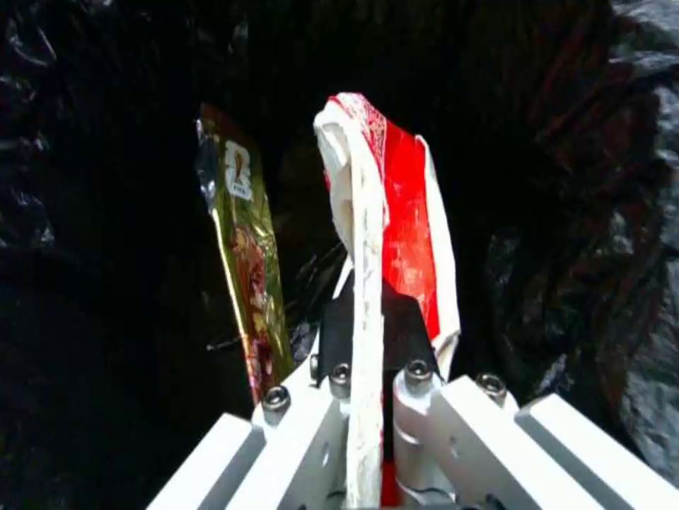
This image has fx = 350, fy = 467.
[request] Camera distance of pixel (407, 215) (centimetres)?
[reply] 14.2 cm.
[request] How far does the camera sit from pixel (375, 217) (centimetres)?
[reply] 10.0 cm.
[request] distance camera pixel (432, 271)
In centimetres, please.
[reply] 14.0 cm.
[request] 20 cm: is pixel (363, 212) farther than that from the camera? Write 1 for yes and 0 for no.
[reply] 0
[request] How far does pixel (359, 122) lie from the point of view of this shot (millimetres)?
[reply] 113 mm.
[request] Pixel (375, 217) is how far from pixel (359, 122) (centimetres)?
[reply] 2.7 cm.
